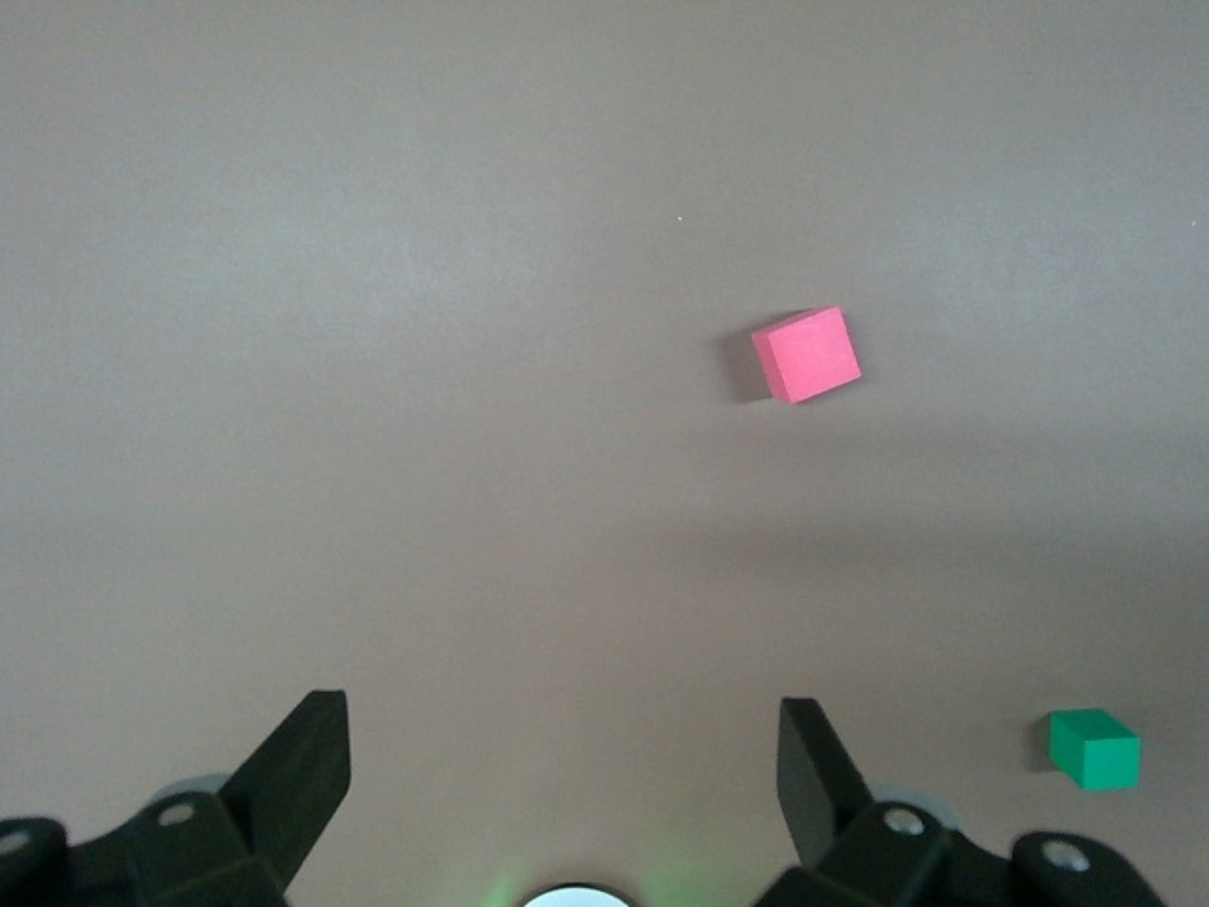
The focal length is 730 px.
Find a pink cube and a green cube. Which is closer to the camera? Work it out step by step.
Pink cube: pixel (807, 358), depth ≈ 57.1 cm
Green cube: pixel (1096, 751), depth ≈ 64.3 cm
Comparison: 57.1 < 64.3
Answer: pink cube
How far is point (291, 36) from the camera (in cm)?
57.8
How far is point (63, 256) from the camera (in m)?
0.606
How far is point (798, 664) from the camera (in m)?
0.679
